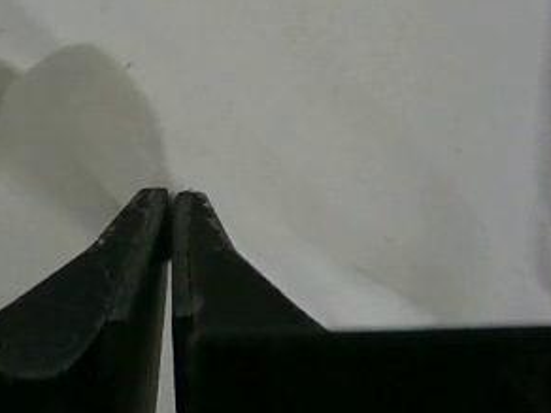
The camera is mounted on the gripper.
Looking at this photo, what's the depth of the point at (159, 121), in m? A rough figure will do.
Roughly 0.28 meters.
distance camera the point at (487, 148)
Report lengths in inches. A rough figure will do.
Roughly 23 inches.
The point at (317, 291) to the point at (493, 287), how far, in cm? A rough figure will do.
Roughly 26 centimeters.
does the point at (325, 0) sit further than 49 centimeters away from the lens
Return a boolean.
False
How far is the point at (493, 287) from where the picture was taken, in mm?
Roughly 589 millimeters.
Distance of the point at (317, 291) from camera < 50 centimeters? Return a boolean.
True
